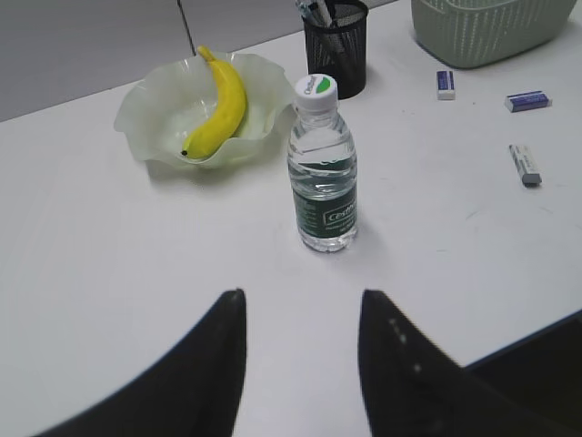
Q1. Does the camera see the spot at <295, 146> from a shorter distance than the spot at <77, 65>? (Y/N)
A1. Y

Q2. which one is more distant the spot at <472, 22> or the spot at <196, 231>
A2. the spot at <472, 22>

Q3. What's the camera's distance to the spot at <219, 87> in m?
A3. approximately 0.583 meters

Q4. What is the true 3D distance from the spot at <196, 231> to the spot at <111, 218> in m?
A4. approximately 0.105 meters

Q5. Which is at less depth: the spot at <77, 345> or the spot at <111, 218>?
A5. the spot at <77, 345>

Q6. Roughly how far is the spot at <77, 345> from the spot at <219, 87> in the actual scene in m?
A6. approximately 0.345 meters

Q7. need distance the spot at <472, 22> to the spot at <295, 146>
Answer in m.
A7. approximately 0.340 meters

